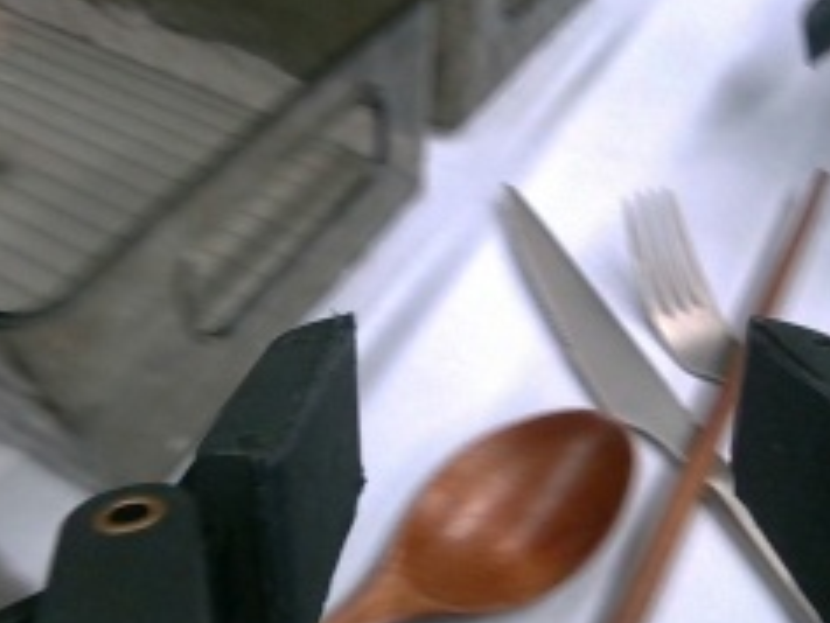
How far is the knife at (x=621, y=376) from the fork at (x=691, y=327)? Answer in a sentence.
The fork at (x=691, y=327) lies at a distance from the knife at (x=621, y=376) of about 3.3 cm.
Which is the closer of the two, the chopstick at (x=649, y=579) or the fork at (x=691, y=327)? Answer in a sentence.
Looking at the chopstick at (x=649, y=579) and the fork at (x=691, y=327), what sits nearer the lens is the chopstick.
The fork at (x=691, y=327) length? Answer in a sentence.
The span of the fork at (x=691, y=327) along its longest direction is 6.2 cm.
